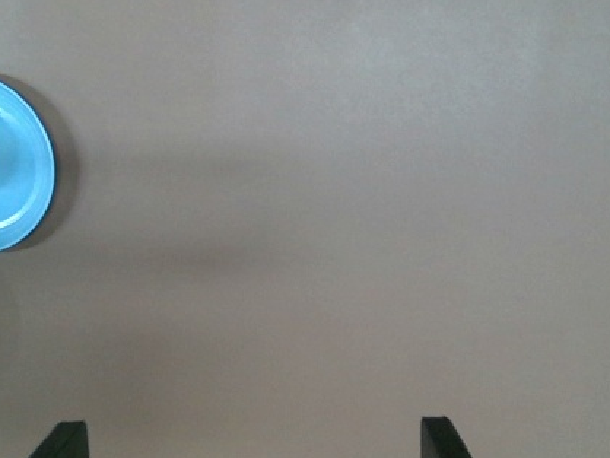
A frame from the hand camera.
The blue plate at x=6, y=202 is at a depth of 61.5 cm.
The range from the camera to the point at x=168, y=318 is 65.0 cm.
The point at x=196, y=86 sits 59.6 cm from the camera.
